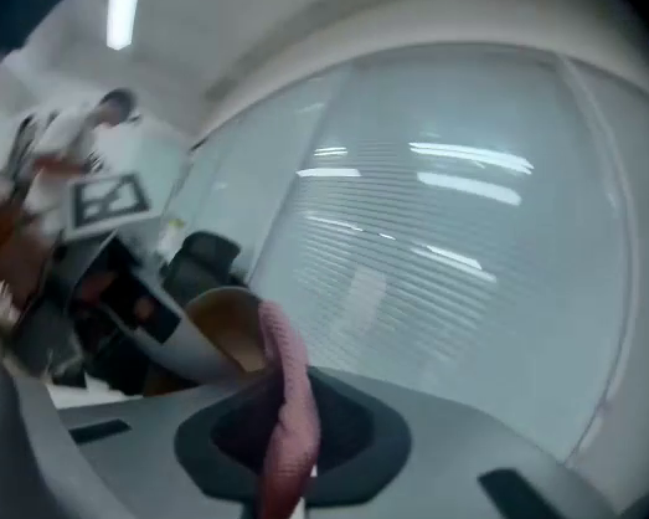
distance from the surface at column 416, row 152 to the surface at column 200, row 147 is roughly 298.6 cm
Along the camera's viewing axis, the surface at column 428, row 376 is 33.2 cm out.
Measured from the camera, the surface at column 309, row 121 is 79.7 cm away.
Between the surface at column 366, row 109 and the surface at column 166, row 323, the distance is 86.4 cm.
The surface at column 420, row 366 lies at roughly 34.8 cm from the camera.
The distance from the surface at column 428, row 376 to the surface at column 309, row 121 is 105.5 cm.
